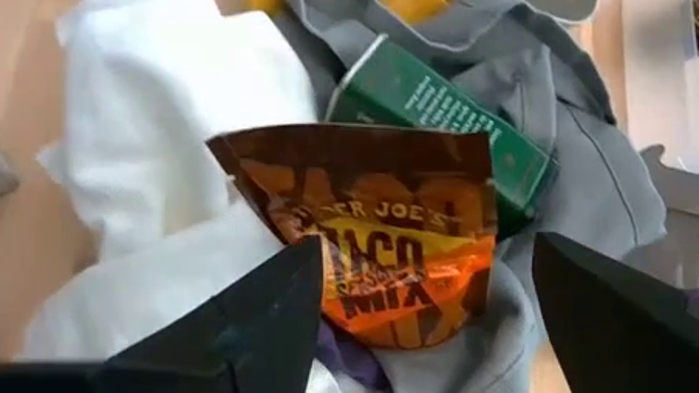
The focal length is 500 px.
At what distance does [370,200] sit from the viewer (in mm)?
140

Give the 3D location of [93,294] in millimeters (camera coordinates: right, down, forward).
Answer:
(-79, 30, 159)

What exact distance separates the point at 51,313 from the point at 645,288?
0.173 metres

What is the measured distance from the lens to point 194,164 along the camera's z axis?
0.535 feet

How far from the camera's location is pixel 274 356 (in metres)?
0.076

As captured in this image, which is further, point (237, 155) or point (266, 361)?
point (237, 155)

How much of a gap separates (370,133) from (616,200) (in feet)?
0.416

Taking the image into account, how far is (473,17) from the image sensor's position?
0.207 metres

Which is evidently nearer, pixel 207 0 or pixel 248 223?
pixel 248 223

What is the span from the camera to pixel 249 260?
6.48 inches

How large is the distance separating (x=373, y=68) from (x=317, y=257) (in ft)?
0.309

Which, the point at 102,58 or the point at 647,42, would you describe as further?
the point at 647,42

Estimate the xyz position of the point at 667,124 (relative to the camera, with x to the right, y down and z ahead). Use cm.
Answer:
(23.1, -5.2, 35.0)

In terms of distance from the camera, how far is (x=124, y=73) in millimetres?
157

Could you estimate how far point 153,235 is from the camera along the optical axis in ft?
0.523

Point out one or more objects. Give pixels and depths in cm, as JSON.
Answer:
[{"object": "brown taco-mix packet", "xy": [384, 232], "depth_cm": 14.8}, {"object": "grey cloth", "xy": [599, 183], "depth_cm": 19.9}, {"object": "green box", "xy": [446, 115], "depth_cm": 17.4}]

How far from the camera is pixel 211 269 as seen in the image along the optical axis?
16.0 centimetres

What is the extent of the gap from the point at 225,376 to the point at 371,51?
5.51 inches
